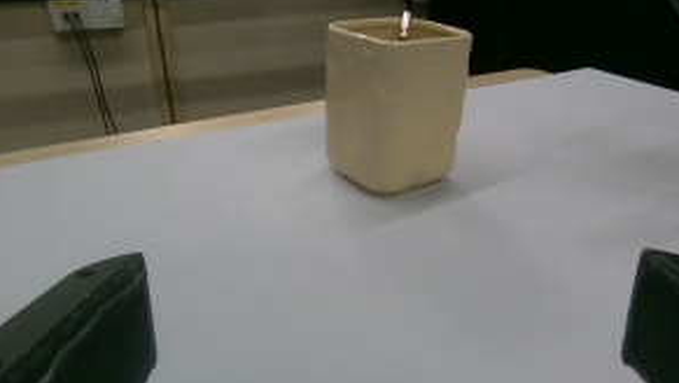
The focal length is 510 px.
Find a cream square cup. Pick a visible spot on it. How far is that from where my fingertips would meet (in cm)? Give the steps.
Where the fingertips would meet: at (382, 271), depth ~ 11.4 cm
Cream square cup: at (395, 94), depth ~ 32.3 cm
Forward = object depth - fingertip depth = 32.3 - 11.4 = 20.9 cm
Right of the fingertips ~ 2.6 cm
Down from the fingertips ~ -9.9 cm
Total distance = sqrt(forward**2 + right**2 + down**2) = sqrt(20.9**2 + 2.6**2 + (-9.9)**2) = 23.3 cm
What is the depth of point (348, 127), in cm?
35.7
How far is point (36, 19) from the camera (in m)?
1.21
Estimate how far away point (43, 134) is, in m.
1.33
